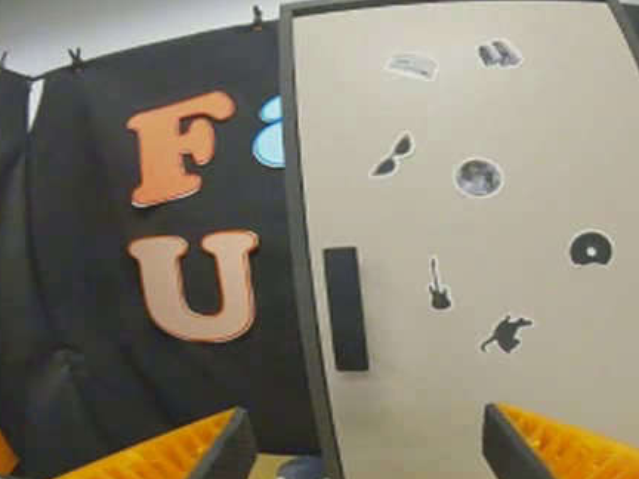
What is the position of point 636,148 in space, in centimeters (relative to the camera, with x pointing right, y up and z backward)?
(31.1, 10.3, -38.0)

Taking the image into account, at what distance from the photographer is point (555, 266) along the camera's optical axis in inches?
15.93

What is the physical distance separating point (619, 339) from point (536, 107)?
27.6 cm

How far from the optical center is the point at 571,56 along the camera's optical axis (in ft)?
1.313

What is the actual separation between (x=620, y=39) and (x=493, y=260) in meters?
0.313

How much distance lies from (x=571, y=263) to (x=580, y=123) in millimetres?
158

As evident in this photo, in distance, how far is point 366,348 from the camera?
452 millimetres

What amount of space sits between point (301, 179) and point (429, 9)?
0.829ft

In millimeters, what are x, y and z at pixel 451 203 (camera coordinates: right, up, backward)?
(125, 39, -431)

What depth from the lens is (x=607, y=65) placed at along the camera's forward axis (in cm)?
39.0

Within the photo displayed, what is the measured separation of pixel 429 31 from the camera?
0.439 metres

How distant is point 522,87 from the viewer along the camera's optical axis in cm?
41.4

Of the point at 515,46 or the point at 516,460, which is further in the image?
the point at 515,46

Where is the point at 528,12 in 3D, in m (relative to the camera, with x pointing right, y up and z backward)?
(0.219, 0.277, -0.412)

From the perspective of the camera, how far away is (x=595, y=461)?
0.089m

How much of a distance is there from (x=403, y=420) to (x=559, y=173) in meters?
0.328

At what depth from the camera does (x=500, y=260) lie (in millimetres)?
419

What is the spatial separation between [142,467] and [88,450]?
1.165 m

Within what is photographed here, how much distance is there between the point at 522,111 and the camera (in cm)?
41.4

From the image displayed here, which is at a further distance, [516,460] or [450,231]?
[450,231]
